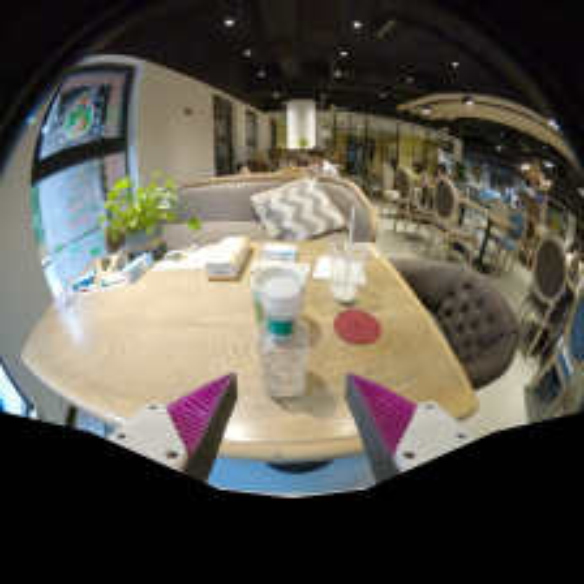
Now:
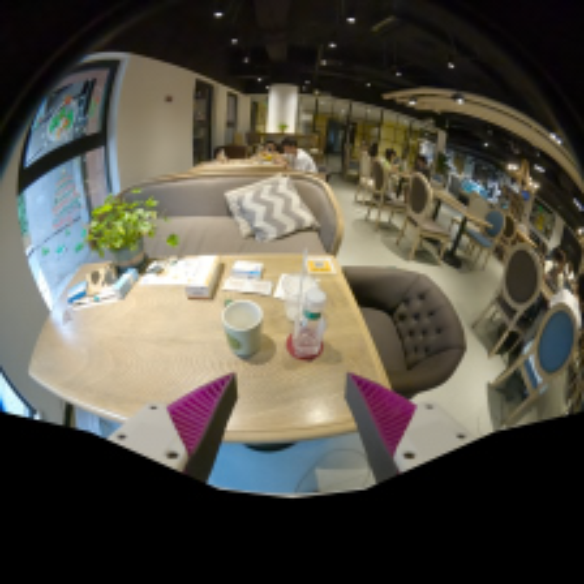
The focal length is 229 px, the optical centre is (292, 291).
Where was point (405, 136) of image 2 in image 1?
[423, 148]
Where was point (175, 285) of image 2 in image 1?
[195, 269]
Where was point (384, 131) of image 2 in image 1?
[402, 145]
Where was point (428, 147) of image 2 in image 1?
[446, 158]
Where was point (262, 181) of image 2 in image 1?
[288, 183]
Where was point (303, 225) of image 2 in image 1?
[335, 225]
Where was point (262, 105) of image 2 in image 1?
[280, 123]
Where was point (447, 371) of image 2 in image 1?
[505, 361]
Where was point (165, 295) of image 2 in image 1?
[182, 278]
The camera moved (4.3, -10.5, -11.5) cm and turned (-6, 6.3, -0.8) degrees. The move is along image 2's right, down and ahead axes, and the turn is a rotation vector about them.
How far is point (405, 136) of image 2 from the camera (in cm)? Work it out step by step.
Match in image 1: (423, 148)
Lens distortion: too large to triangulate
Depth by eye ≈ 482.3 cm
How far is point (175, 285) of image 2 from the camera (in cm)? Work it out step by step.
Match in image 1: (195, 269)
Lens distortion: too large to triangulate
Depth by eye ≈ 65.8 cm
